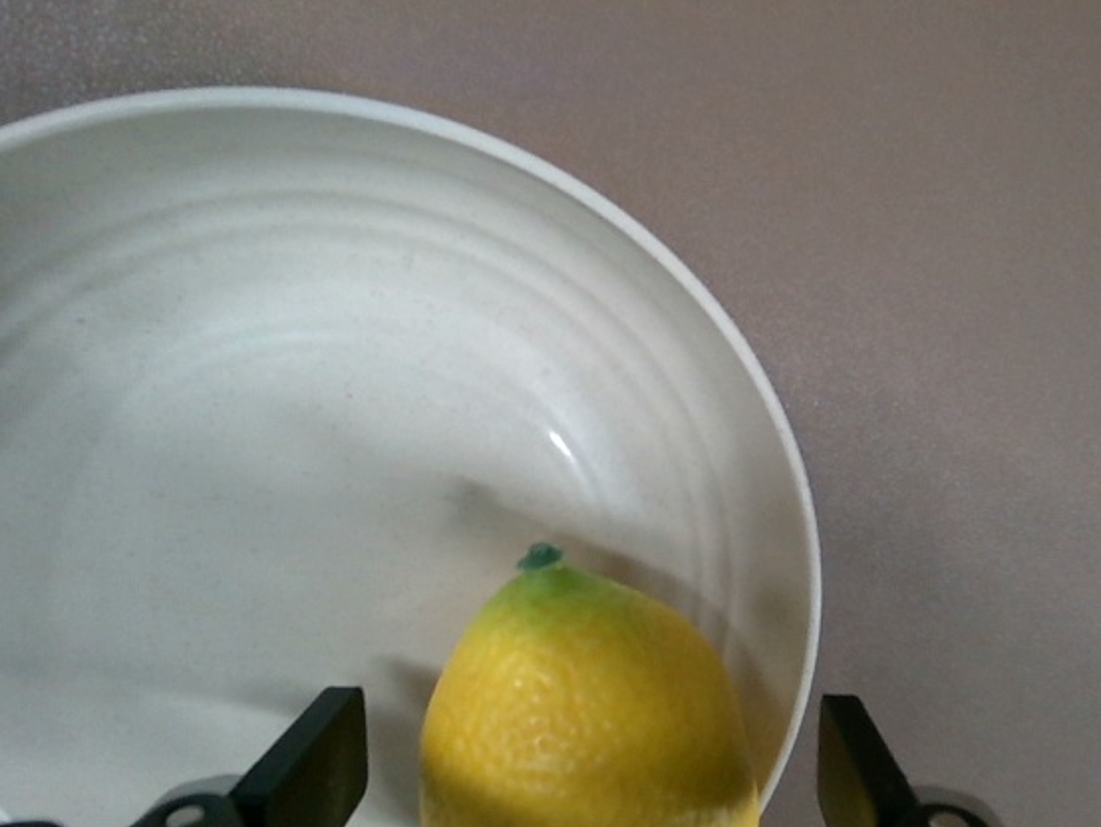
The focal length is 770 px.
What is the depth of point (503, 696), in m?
0.124
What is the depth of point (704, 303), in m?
0.140
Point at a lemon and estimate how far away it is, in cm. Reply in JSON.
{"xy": [591, 740], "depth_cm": 11.9}
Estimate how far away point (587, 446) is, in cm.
15.9
